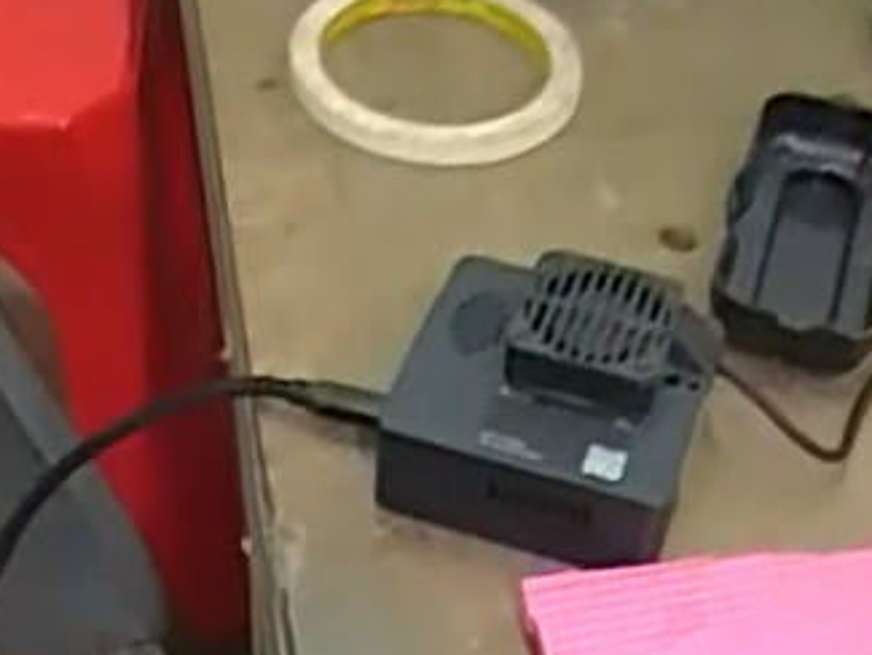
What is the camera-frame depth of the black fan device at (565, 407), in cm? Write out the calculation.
Edges: (401, 361), (691, 445)
Real size across the line of sight: about 7.9 cm
Apparent size = sqrt((691 - 401)^2 + (445 - 361)^2) = 302 px
Focal length: about 1670 px
Distance = focal length * real size / apparent size = 1670 * 7.9 / 302 = 43.7 cm
